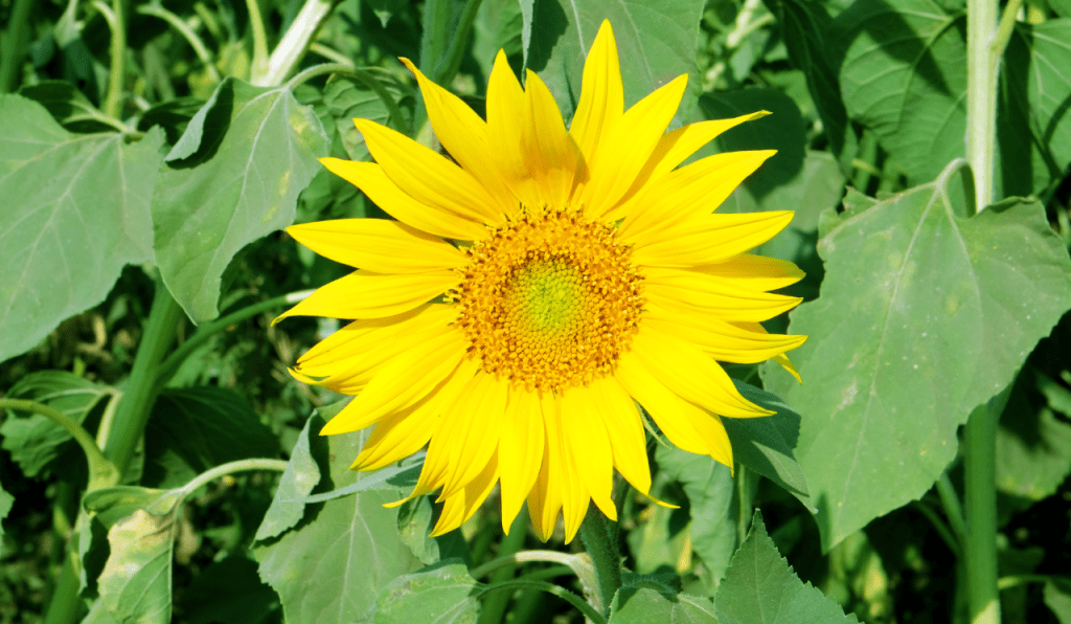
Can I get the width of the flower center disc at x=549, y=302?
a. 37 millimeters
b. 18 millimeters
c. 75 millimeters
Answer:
c
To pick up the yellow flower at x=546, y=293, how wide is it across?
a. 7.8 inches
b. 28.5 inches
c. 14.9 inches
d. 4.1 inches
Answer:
a
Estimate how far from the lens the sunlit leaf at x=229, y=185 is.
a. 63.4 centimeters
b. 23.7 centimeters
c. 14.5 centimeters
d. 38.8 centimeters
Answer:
a
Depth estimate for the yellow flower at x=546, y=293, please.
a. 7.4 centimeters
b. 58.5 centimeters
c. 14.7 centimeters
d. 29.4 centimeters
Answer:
b
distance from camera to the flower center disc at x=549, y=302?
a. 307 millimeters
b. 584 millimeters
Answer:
b
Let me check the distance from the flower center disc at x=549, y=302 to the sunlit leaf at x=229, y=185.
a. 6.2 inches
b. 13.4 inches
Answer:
a
